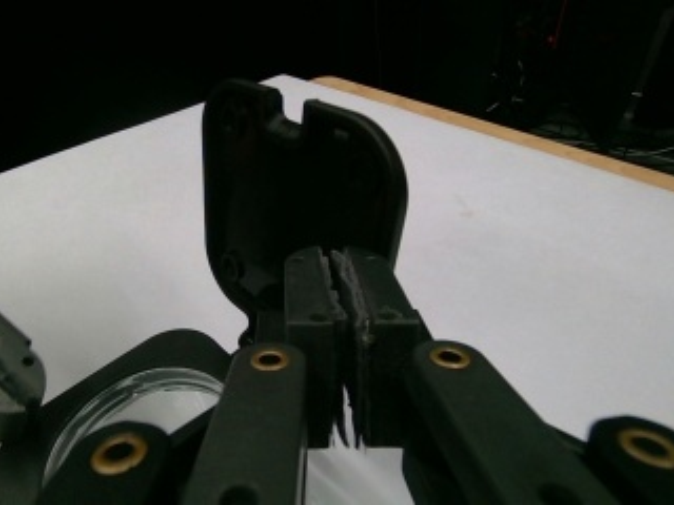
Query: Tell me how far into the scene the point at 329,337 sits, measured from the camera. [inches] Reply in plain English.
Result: Along the camera's viewing axis, the point at 329,337 is 2.9 inches out.
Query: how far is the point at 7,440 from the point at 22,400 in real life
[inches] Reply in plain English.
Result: Taking depth into account, the point at 22,400 and the point at 7,440 are 0.5 inches apart.
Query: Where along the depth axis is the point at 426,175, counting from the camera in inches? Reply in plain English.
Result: From the viewpoint of this photo, the point at 426,175 is 15.2 inches away.
